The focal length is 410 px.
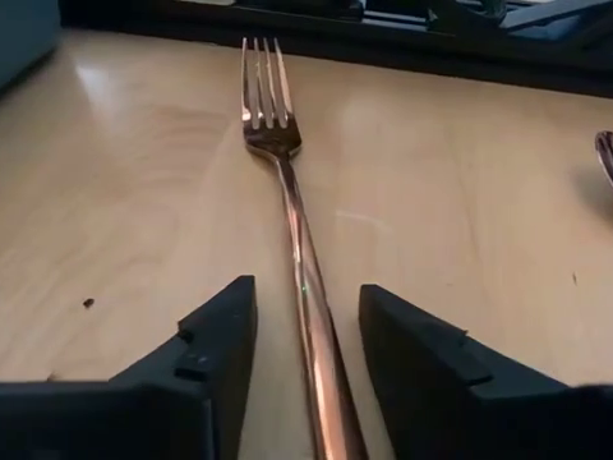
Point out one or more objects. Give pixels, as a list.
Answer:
- copper-coloured fork (291, 206)

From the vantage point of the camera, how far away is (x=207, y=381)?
6.0 centimetres

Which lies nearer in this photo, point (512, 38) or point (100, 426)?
point (100, 426)

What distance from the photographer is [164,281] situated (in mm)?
108

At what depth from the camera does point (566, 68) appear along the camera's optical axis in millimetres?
211

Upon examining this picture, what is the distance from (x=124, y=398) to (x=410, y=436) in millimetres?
61

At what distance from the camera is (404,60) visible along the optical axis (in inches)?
8.64

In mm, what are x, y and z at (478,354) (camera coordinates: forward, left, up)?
(70, -28, -21)

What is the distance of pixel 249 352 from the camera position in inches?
3.57

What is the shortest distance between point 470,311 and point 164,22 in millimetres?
209

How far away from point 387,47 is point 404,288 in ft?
0.490

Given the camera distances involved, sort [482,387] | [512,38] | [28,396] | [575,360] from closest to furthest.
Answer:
1. [28,396]
2. [482,387]
3. [575,360]
4. [512,38]

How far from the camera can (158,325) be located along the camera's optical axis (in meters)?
0.100

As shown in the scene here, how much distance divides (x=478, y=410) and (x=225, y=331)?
43 mm

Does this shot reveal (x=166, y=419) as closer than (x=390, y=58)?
Yes

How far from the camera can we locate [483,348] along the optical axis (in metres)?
0.073

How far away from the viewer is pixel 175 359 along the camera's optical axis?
0.212 ft

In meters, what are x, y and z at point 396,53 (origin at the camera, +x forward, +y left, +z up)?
(0.218, -0.046, 0.091)
